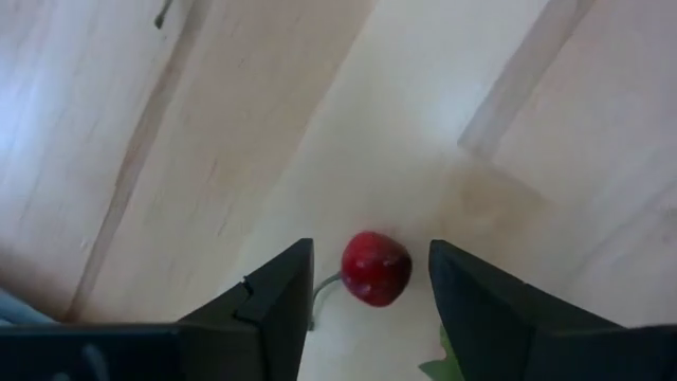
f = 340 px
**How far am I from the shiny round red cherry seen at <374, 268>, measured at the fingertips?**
5 millimeters

